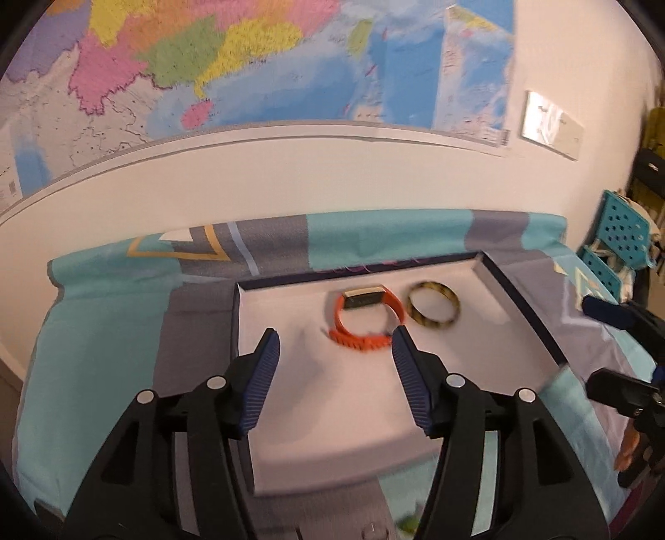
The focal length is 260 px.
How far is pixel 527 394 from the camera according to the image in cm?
5.9

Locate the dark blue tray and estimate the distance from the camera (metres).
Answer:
(521, 309), 0.233 metres

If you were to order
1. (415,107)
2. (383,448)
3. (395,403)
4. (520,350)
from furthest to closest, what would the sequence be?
(415,107) > (520,350) > (395,403) > (383,448)

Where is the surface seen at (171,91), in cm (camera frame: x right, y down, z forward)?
(-16.9, -18.3, 17.7)

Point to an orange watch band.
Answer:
(361, 322)

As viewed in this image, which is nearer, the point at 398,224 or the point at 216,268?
the point at 216,268

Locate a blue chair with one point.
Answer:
[623,232]

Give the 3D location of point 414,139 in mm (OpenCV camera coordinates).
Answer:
(99, -159, 278)

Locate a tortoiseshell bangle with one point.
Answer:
(434, 307)

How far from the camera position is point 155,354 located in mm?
191

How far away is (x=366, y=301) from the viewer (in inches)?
9.65

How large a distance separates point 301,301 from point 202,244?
0.14 metres

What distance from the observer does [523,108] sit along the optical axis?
261mm

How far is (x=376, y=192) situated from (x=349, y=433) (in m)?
0.27

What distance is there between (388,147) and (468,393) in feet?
0.93

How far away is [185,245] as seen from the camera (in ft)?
0.88

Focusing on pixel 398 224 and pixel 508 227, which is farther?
pixel 508 227

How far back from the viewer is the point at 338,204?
0.31 metres

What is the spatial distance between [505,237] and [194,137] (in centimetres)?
50.6

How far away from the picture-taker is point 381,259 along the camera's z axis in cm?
34.7

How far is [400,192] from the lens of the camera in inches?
12.71
